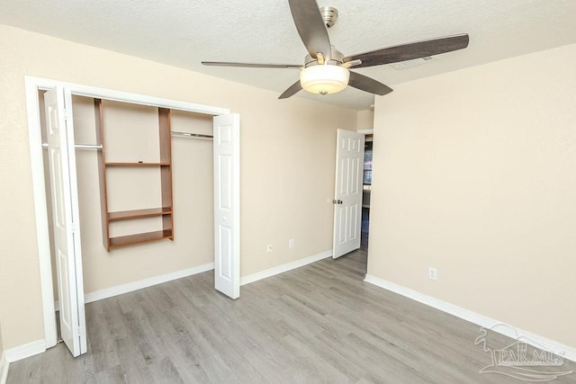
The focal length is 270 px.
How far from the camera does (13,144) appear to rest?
2.06 metres

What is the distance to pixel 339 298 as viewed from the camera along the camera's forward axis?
3189 millimetres

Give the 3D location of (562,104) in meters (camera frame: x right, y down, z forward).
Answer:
(2.25, -0.71, 2.23)

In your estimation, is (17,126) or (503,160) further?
(503,160)

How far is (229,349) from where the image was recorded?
2.28 meters

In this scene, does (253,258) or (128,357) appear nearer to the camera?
(128,357)

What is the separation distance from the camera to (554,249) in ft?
7.57

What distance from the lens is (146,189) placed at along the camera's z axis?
3297mm

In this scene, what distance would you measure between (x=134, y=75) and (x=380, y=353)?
3.34 metres

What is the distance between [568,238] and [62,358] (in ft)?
13.6

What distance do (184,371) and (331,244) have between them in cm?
306

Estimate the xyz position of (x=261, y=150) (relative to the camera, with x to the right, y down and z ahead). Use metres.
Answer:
(-0.35, -0.54, 3.59)

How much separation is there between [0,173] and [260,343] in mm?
2409

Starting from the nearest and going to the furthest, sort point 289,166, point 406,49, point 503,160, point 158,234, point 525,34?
point 406,49 → point 525,34 → point 503,160 → point 158,234 → point 289,166

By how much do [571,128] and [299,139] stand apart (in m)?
2.80

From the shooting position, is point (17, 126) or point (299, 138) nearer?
point (17, 126)

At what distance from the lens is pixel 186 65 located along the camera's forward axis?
2.78 meters

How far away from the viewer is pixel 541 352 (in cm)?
232

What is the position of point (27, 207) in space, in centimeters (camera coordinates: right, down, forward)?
(-203, 12, 213)

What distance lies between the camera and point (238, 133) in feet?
9.51

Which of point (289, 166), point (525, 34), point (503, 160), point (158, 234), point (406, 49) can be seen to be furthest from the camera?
point (289, 166)

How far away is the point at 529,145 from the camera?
7.86ft

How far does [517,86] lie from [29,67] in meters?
4.05
